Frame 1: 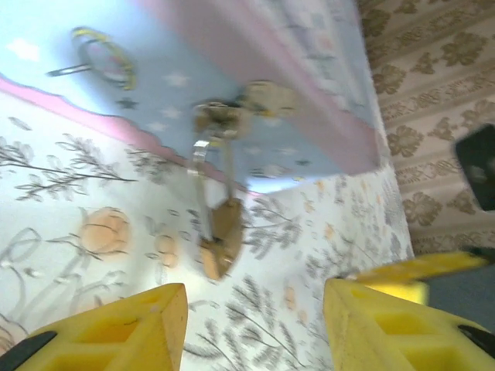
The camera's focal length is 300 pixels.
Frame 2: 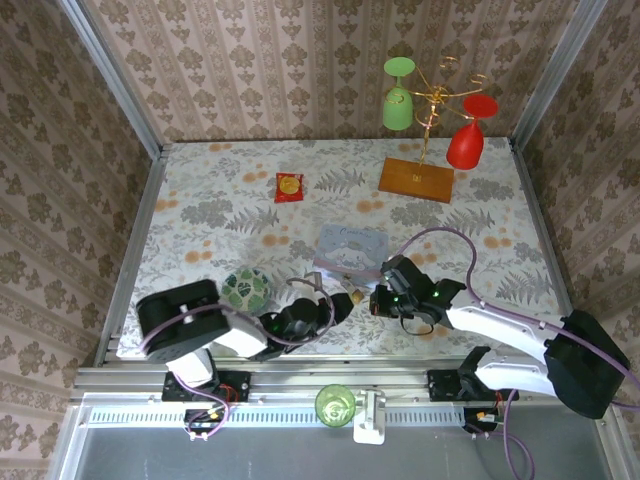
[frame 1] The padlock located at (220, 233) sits 12.5cm from the camera.
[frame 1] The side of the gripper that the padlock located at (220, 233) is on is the left.
